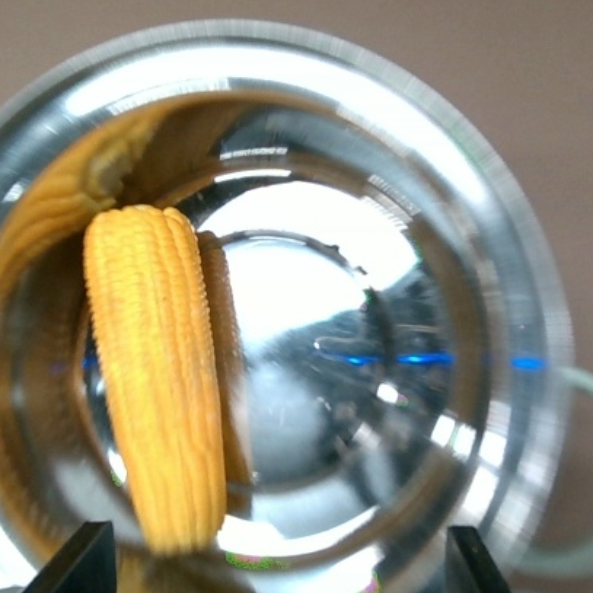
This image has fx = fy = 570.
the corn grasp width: 5 centimeters
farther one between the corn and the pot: the corn
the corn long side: 15 centimeters
